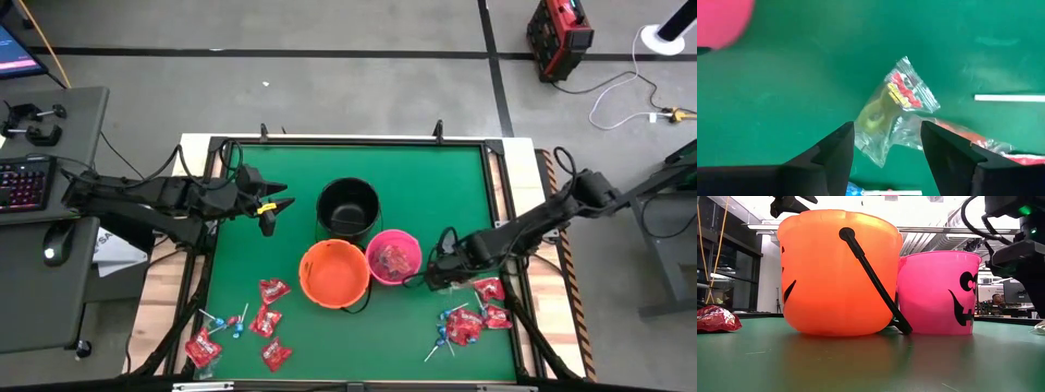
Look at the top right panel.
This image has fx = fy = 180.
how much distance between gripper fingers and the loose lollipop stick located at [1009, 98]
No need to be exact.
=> 9 centimeters away.
